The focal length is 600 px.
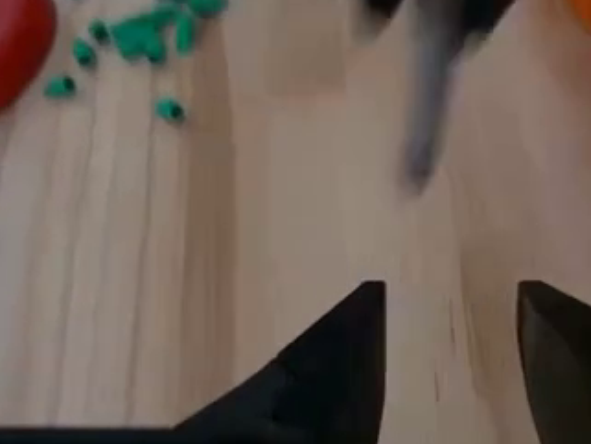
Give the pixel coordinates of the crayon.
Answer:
[433, 91]

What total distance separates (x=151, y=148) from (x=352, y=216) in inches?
5.05

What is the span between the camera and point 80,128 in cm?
38.0

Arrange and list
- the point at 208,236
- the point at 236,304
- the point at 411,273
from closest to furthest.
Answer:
the point at 411,273 < the point at 236,304 < the point at 208,236

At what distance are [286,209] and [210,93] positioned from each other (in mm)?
95

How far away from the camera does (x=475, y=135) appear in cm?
29.9

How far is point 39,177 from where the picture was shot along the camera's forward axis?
1.222ft

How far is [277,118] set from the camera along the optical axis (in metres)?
0.341

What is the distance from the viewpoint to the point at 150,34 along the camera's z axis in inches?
15.41

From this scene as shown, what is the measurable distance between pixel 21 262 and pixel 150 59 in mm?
138

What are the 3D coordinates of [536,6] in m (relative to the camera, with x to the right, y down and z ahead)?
(0.138, -0.125, 0.322)

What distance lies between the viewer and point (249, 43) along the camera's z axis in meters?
0.372

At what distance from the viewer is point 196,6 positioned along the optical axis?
391mm

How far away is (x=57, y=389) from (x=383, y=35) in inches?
9.89

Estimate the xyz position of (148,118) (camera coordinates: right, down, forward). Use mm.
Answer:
(-84, -60, 368)

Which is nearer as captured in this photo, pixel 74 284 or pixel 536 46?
pixel 536 46

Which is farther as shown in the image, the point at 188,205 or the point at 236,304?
the point at 188,205

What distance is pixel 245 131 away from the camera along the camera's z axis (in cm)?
34.3
